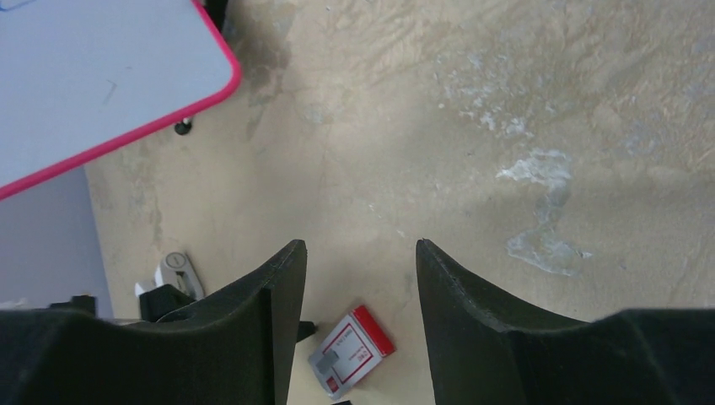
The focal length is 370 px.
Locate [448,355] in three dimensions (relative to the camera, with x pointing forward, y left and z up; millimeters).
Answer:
(93, -21, -38)

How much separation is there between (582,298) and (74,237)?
0.864 m

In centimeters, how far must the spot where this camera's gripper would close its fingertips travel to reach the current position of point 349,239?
10.6

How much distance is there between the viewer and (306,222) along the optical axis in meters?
0.282

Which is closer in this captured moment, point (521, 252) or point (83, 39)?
point (521, 252)

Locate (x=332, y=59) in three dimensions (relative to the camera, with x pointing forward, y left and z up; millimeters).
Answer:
(245, 21, 100)

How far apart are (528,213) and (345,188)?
120 mm

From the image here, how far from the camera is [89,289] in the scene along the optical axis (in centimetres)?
71.8

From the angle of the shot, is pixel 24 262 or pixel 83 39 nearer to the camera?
pixel 83 39

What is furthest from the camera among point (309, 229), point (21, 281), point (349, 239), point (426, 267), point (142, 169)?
point (21, 281)

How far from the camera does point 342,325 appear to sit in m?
0.249

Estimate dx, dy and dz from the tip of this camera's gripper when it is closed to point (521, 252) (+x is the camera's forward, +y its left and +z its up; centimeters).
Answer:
(3.2, -8.0, -0.7)

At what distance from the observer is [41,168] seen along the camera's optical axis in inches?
8.61

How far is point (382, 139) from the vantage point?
22.7 centimetres

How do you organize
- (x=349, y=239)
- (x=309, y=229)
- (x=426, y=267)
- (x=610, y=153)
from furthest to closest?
(x=309, y=229) > (x=349, y=239) > (x=610, y=153) > (x=426, y=267)

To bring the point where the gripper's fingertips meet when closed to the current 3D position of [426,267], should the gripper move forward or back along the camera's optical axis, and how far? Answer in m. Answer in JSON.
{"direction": "back", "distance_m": 0.025}

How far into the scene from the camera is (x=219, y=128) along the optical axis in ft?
1.135

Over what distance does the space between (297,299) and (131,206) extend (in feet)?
1.677

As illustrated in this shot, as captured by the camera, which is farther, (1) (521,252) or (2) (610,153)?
(1) (521,252)

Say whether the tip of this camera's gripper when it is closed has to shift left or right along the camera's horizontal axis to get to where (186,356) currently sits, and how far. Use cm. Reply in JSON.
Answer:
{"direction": "left", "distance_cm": 2.3}

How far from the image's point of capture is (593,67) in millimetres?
153

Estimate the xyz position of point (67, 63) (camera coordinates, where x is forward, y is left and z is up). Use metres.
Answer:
(0.257, 0.210, 0.103)

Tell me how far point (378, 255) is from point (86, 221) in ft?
2.459

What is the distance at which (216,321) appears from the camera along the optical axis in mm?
67

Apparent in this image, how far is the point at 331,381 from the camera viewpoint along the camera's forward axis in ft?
0.862

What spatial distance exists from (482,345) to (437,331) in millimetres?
41

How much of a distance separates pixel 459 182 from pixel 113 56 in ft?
0.846
